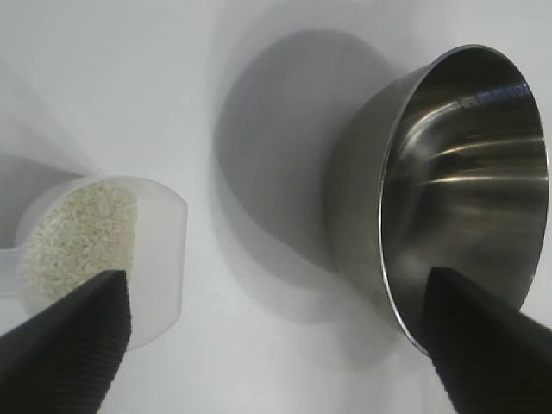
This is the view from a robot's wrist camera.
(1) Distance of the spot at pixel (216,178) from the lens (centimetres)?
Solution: Roughly 30.5 cm
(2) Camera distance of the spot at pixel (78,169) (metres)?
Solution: Roughly 0.252 m
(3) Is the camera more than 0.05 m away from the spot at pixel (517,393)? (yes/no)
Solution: Yes
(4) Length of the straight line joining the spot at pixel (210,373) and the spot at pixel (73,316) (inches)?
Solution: Roughly 9.4 in
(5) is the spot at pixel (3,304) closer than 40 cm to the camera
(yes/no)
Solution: Yes
